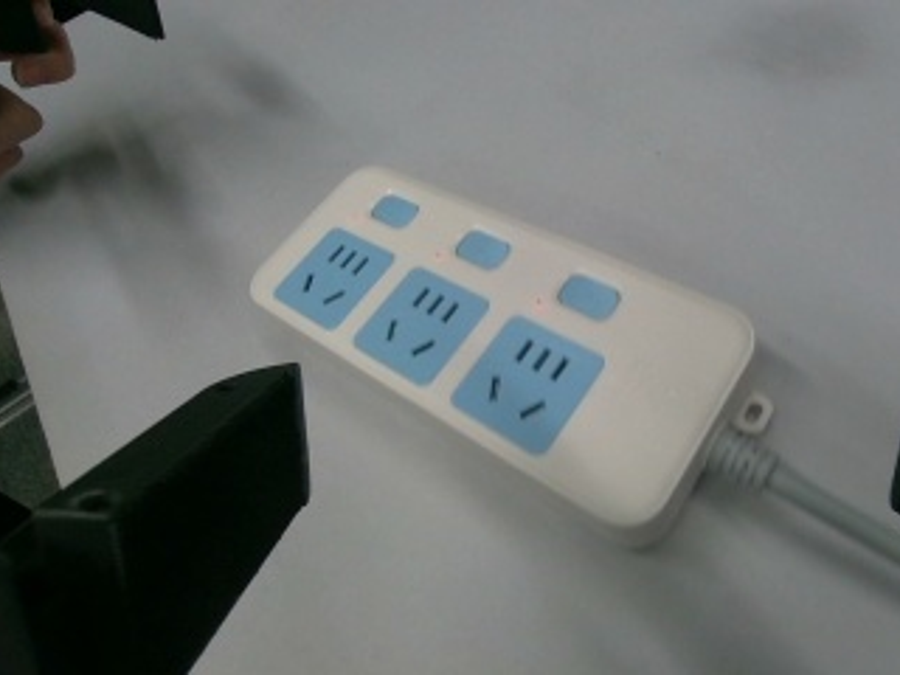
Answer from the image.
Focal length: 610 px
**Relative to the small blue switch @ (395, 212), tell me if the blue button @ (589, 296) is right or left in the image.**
right

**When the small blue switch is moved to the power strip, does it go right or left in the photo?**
right

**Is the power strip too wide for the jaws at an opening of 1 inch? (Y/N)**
Y

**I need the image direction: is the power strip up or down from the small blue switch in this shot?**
down

